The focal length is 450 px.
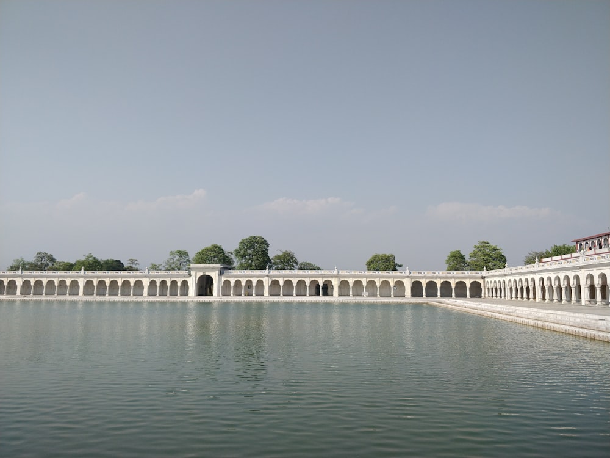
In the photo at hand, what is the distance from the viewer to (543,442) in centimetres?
791

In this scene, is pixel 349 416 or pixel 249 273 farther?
pixel 249 273

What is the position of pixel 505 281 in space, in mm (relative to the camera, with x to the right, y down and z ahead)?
(23943, 6286, 53375)

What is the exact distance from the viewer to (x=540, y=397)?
10586 mm

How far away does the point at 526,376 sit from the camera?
41.8 ft

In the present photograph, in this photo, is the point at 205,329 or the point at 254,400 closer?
the point at 254,400

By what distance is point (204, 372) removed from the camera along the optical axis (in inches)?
523

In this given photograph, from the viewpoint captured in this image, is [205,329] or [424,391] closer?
[424,391]

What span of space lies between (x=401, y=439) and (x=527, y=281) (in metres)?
45.3

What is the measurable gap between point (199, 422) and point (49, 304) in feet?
156

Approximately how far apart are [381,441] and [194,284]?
5996 centimetres

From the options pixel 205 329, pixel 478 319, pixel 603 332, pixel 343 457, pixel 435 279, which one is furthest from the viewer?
pixel 435 279

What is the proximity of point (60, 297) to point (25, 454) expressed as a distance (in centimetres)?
5907

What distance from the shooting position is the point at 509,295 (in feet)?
175

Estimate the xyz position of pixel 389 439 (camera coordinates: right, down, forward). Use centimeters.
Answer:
(151, 375, 800)

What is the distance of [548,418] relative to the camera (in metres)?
9.18

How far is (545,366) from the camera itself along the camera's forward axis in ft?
46.2

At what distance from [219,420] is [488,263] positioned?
68650 mm

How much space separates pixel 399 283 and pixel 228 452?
6037 cm

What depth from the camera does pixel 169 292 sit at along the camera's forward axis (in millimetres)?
70062

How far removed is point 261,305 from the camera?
4797 centimetres

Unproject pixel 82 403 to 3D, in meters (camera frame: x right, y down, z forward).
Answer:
(-5.07, 3.96, 10.20)

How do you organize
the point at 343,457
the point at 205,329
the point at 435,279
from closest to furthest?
the point at 343,457 < the point at 205,329 < the point at 435,279
